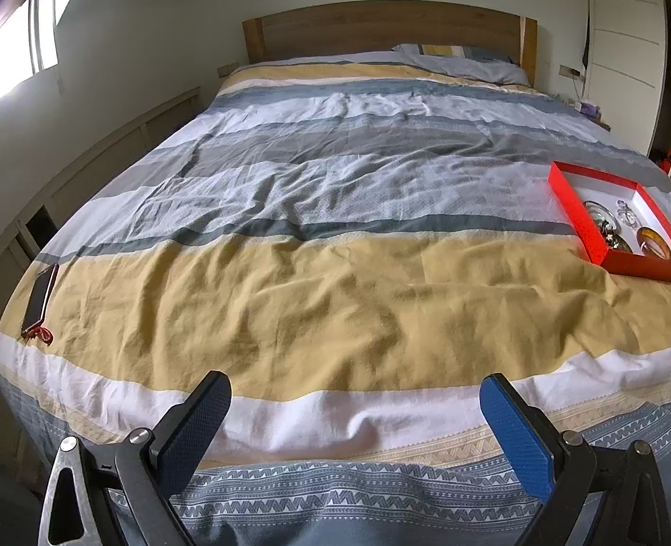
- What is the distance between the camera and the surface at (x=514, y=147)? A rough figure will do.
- About 45 centimetres from the camera.
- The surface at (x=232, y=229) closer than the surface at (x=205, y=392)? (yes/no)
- No
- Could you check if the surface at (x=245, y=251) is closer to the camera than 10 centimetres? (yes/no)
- No
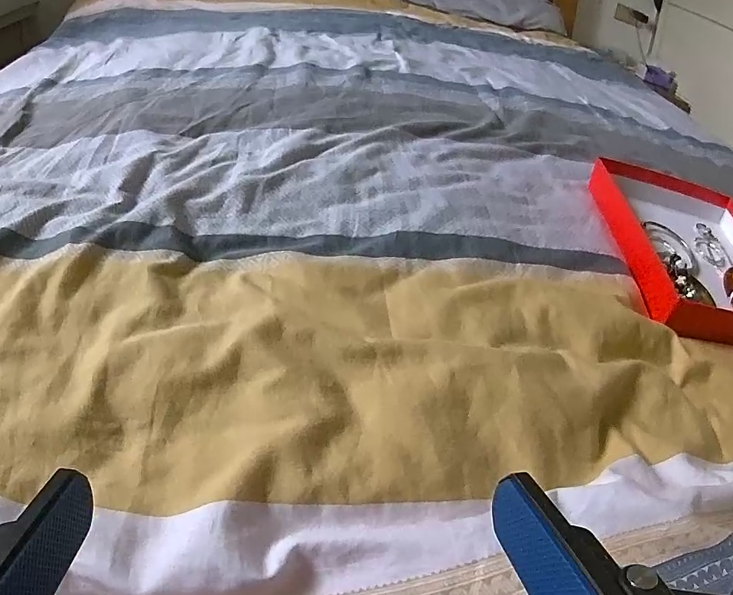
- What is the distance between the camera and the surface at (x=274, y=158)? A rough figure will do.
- About 39 centimetres from the camera.
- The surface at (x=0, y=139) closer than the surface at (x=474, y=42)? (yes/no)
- Yes
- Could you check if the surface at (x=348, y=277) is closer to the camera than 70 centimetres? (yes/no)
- Yes
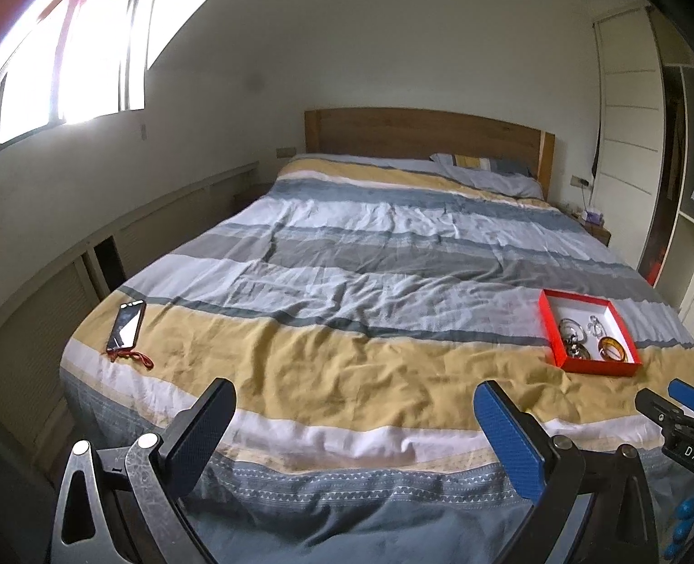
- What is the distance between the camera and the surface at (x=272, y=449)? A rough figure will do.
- About 27 centimetres from the camera.
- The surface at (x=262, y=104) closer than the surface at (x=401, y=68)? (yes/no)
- No
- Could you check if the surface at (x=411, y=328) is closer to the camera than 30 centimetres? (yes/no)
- No
